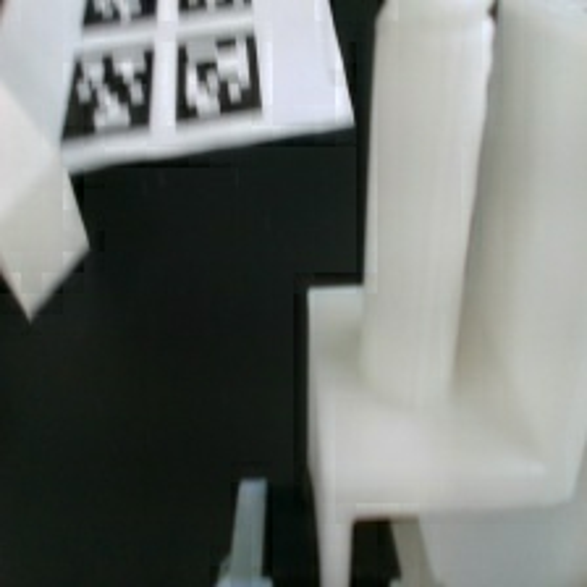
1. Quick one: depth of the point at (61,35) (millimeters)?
It's about 260 millimeters away.
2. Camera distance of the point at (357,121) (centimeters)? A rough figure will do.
That's 23 centimeters.
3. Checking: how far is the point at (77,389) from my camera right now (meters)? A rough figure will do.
I'd estimate 0.17 meters.
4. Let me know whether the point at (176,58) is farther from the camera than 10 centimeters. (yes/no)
yes
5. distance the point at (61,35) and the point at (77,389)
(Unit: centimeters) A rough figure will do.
Just about 16 centimeters.
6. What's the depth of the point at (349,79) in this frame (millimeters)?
The camera is 244 millimeters from the point at (349,79).
